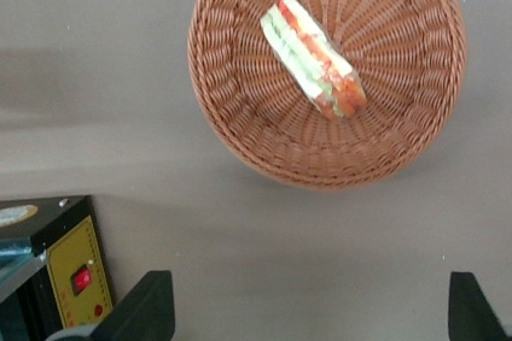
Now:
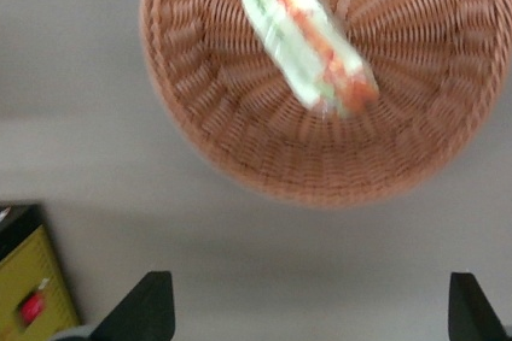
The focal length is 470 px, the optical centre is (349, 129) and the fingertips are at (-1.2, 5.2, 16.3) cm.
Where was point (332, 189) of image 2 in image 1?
[330, 178]
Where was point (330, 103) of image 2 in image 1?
[328, 98]
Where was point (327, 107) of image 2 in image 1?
[326, 101]
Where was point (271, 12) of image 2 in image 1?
[285, 37]
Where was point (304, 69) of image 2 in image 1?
[310, 73]
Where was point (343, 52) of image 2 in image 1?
[338, 62]
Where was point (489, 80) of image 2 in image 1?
[449, 89]
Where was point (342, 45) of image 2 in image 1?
[337, 57]
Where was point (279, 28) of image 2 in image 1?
[291, 47]
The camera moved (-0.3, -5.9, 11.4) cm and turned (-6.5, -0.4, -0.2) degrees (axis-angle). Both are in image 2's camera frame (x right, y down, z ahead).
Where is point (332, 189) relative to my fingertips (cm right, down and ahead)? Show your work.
In image 1: (330, 178)
Lens distortion: small
With the camera's turn undone = (330, 178) rotated by (6.5, 0.4, 0.2) degrees = (333, 124)
Disparity in y = 124 - 189 = -65 px
Pixels from centre = 124 - 129 = -5 px
Depth = (focal length * move down - pixels from centre * move ahead) / disparity = (470 * (-5.9) - (-5) * 11.4) / (-65) = (-2773 - (-57)) / (-65) = -2716 / (-65) = 41.8 cm
Right of the camera = (x - centre x) * depth / focal length = (332 - 349) * 41.8 / 470 = -1.5 cm
Down from the camera = (y - centre y) * depth / focal length = (189 - 129) * 41.8 / 470 = 5.3 cm
From the fingertips = (right, down, depth) - fingertips = (-1.5, 5.3, 41.8) - (-1.2, 5.2, 16.3) = (-0.3, 0.1, 25.5) cm
Between the fingers? no
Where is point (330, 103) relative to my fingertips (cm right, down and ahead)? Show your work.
In image 1: (328, 98)
Lens distortion: small
With the camera's turn undone = (328, 98) rotated by (6.5, 0.4, 0.2) degrees = (331, 44)
Disparity in y = 44 - 103 = -59 px
Pixels from centre = 44 - 129 = -85 px
Depth = (focal length * move down - pixels from centre * move ahead) / disparity = (470 * (-5.9) - (-85) * 11.4) / (-59) = (-2773 - (-969)) / (-59) = -1804 / (-59) = 30.6 cm
Right of the camera = (x - centre x) * depth / focal length = (330 - 349) * 30.6 / 470 = -1.2 cm
Down from the camera = (y - centre y) * depth / focal length = (103 - 129) * 30.6 / 470 = -1.7 cm
From the fingertips = (right, down, depth) - fingertips = (-1.2, -1.7, 30.6) - (-1.2, 5.2, 16.3) = (0.0, -6.9, 14.3) cm
Between the fingers? no
